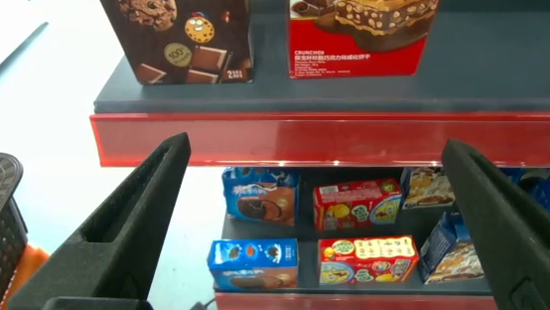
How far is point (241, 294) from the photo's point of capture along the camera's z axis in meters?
0.519

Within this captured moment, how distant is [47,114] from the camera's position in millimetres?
1837

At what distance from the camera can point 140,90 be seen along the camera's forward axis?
247mm

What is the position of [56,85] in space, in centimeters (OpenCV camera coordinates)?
(-130.0, -40.9, 198.9)

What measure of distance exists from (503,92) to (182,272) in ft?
3.918

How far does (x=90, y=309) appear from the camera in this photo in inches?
2.49

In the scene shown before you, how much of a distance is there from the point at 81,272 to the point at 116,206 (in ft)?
0.074

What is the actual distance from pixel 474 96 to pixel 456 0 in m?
0.145

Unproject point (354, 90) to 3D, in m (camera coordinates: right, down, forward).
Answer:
(0.058, -0.046, 0.233)

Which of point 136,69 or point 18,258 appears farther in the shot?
point 18,258

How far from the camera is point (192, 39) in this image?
0.223 metres

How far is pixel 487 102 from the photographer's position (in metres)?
0.217

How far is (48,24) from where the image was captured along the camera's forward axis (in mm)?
2394

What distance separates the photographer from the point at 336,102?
0.226m

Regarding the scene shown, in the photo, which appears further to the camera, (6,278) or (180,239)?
(180,239)

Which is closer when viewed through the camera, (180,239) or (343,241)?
(343,241)
